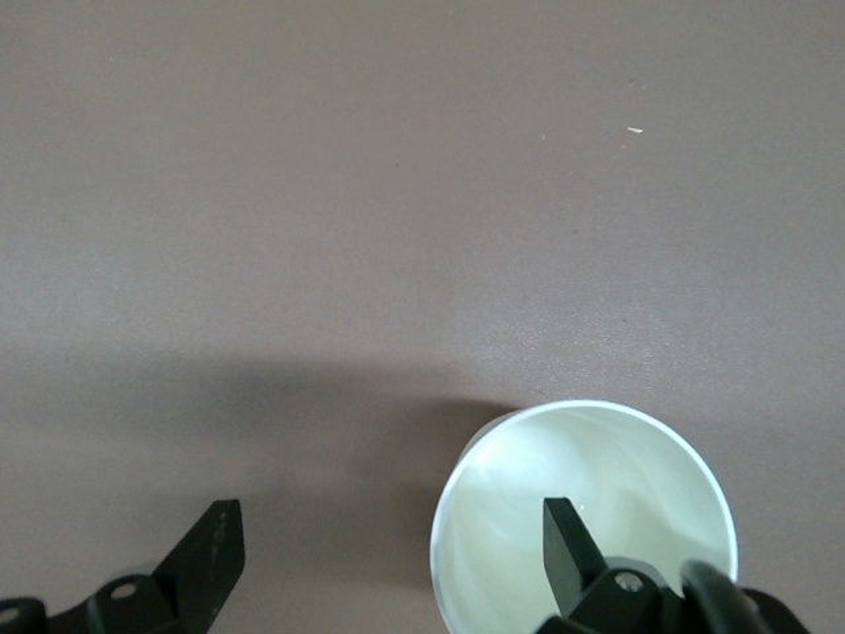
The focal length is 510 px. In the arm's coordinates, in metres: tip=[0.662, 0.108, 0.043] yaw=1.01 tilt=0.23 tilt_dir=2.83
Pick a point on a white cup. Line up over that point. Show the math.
White cup: at (647, 495)
Spot straight below the gripper: (405, 477)
Offset right in the image ≈ 0.090 m
Offset up in the image ≈ -0.004 m
Image right, in the arm's axes = (cos(yaw), sin(yaw)) = (cos(1.01), sin(1.01)) = (0.532, 0.847)
Image up, in the arm's axes = (-sin(yaw), cos(yaw)) = (-0.847, 0.532)
Move = offset right × image right + offset up × image up = 0.090 × (0.532, 0.847) + (-0.004) × (-0.847, 0.532) = (0.051, 0.074) m
Goal = tip + move = (0.662, 0.108) + (0.051, 0.074) = (0.713, 0.182) m
Length of the move = √(0.051² + 0.074²) = 0.090 m
Lined up before the move (within 0.02 m)? 0.090 ≥ 0.02, so no
